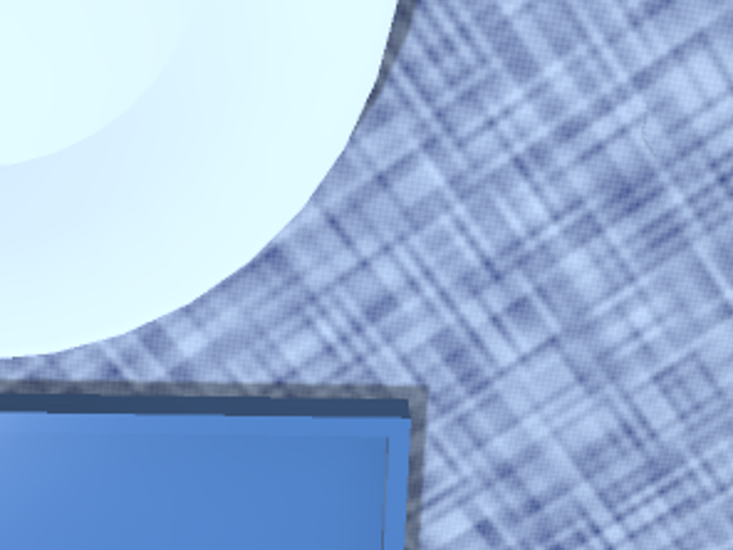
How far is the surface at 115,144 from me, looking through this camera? About 34.1 centimeters.
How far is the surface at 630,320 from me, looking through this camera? About 36.9 centimeters.
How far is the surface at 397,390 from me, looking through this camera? About 37.3 centimeters.
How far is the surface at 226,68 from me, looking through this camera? About 33.3 centimeters.
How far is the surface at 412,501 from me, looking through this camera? About 38.4 centimeters.
